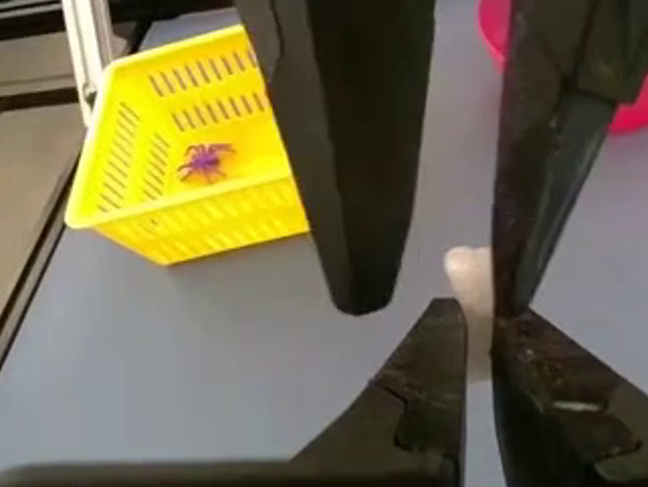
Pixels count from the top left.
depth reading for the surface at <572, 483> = 6 cm
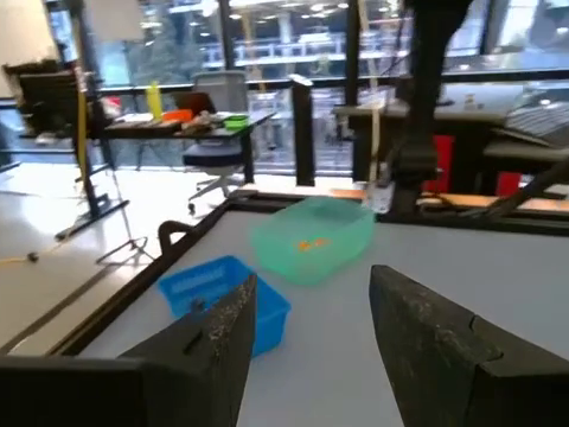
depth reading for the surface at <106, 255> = 244 cm
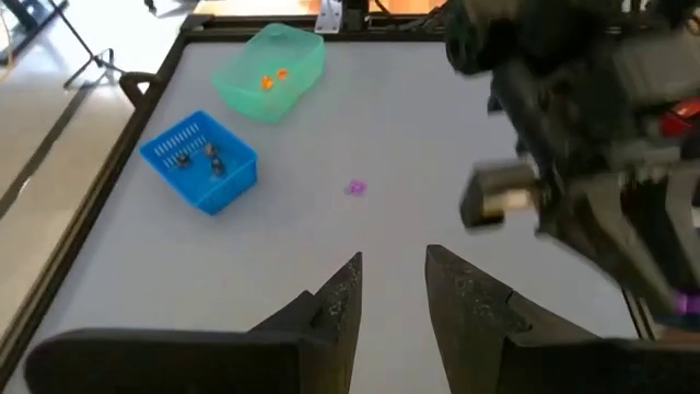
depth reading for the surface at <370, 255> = 47 cm
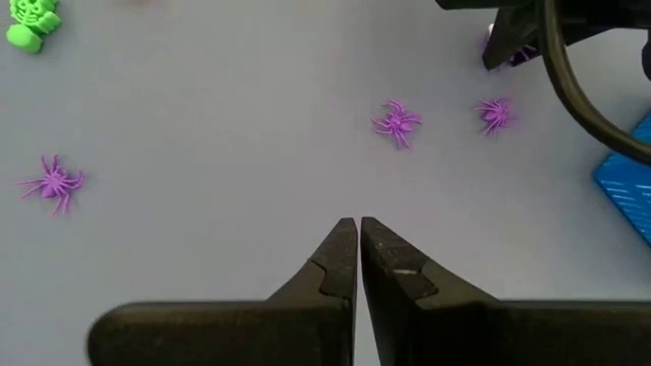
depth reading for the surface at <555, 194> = 24 cm
